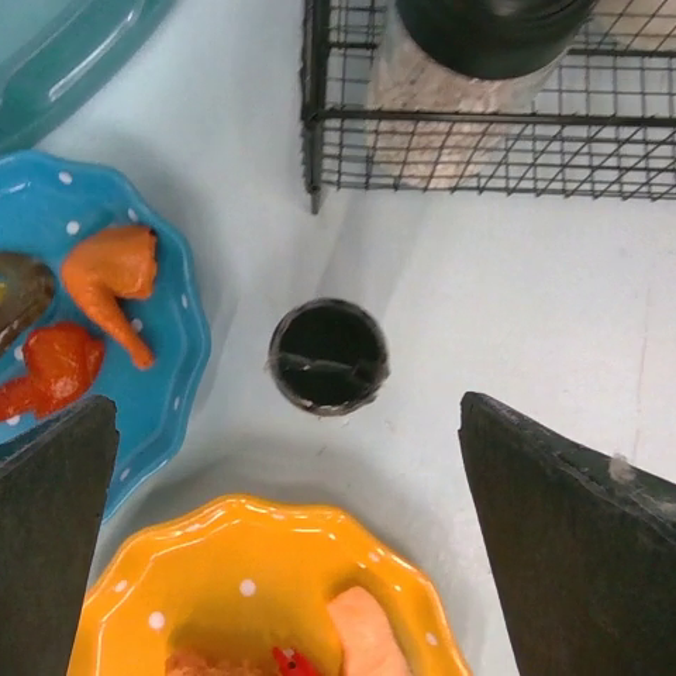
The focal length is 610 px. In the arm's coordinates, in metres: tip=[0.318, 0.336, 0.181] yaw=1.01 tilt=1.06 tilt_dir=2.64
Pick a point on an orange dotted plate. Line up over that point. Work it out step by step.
Orange dotted plate: pixel (220, 580)
Spot straight below the gripper: (320, 428)
Gap right in the picture ≈ -0.049 m
Gap up in the picture ≈ -0.074 m
Picture right, in the arm's axes = (cos(yaw), sin(yaw)) = (cos(1.01), sin(1.01)) = (0.532, 0.847)
Picture up, in the arm's axes = (-sin(yaw), cos(yaw)) = (-0.847, 0.532)
Move = gap right × picture right + gap up × picture up = -0.049 × (0.532, 0.847) + (-0.074) × (-0.847, 0.532) = (0.037, -0.081) m
New position = tip + move = (0.318, 0.336) + (0.037, -0.081) = (0.355, 0.255) m
Distance to move = √(0.037² + (-0.081)²) = 0.089 m
Lined up before moving (within 0.02 m)? 0.089 ≥ 0.02, so no
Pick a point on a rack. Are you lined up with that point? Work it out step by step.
Rack: pixel (634, 119)
Spot straight below the gripper: (320, 428)
Gap right in the picture ≈ 0.112 m
Gap up in the picture ≈ 0.099 m
Picture right, in the arm's axes = (cos(yaw), sin(yaw)) = (cos(1.01), sin(1.01)) = (0.532, 0.847)
Picture up, in the arm's axes = (-sin(yaw), cos(yaw)) = (-0.847, 0.532)
Move = gap right × picture right + gap up × picture up = 0.112 × (0.532, 0.847) + 0.099 × (-0.847, 0.532) = (-0.024, 0.148) m
New position = tip + move = (0.318, 0.336) + (-0.024, 0.148) = (0.294, 0.484) m
Distance to move = √((-0.024)² + 0.148²) = 0.150 m
Lined up (within 0.02 m)? 0.150 ≥ 0.02, so no
